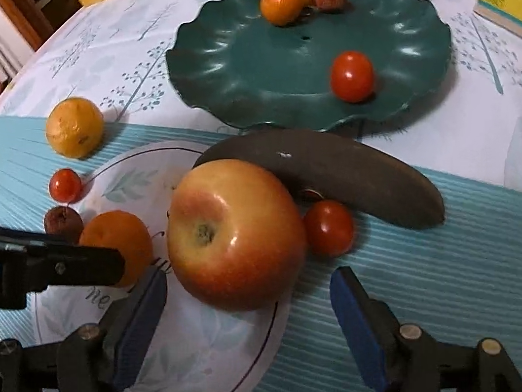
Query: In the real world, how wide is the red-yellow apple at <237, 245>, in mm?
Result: 59 millimeters
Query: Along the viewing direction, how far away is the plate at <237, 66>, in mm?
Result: 238 millimeters
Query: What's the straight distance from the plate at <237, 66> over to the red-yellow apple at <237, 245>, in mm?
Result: 180 millimeters
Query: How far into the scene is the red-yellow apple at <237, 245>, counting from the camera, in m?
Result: 0.108 meters
